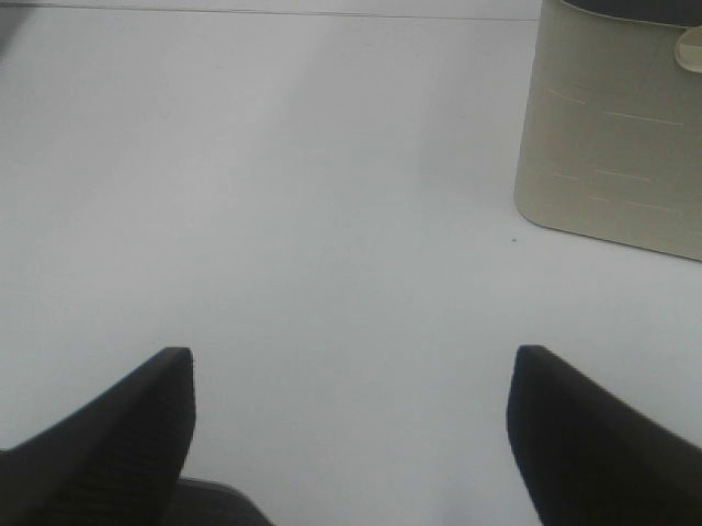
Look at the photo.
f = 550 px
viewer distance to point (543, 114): 37.0 centimetres
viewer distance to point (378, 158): 51.5 centimetres
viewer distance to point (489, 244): 44.3 centimetres
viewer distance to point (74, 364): 39.1 centimetres
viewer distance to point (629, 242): 42.8 centimetres
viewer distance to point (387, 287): 42.0 centimetres
